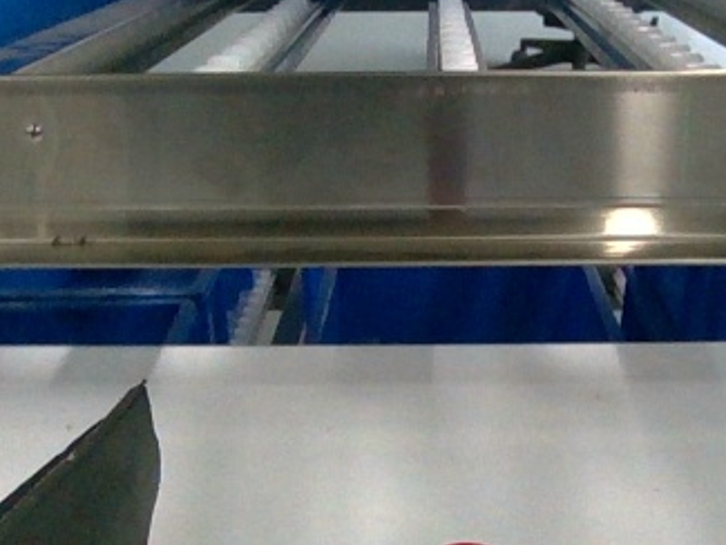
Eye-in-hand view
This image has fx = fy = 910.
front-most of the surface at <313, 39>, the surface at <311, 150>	The surface at <311, 150>.
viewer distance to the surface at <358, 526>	16.4 inches.
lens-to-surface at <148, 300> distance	43.8 inches.
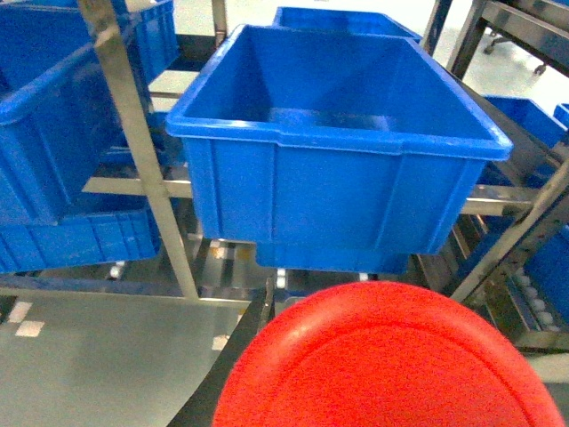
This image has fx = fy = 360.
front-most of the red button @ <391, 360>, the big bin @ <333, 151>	The red button.
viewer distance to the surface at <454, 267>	35.1 inches.
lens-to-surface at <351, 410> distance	3.2 inches.
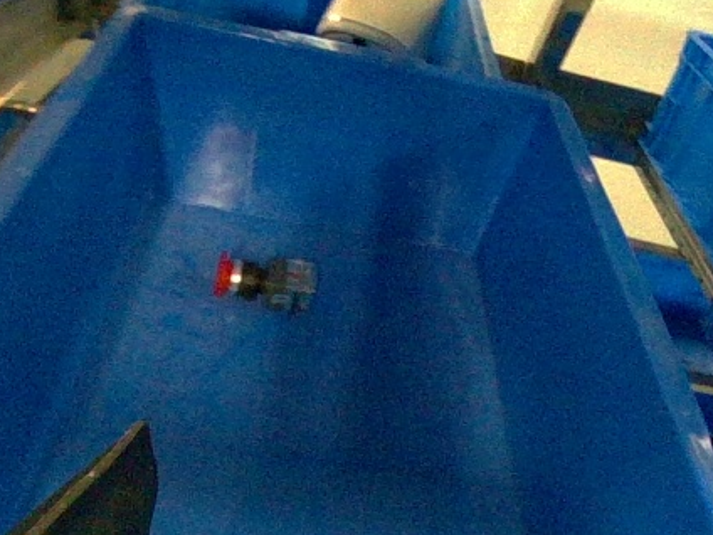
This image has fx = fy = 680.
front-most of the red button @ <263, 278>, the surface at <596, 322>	The surface at <596, 322>.
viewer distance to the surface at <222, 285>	20.9 inches.
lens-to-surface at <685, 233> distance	32.9 inches.
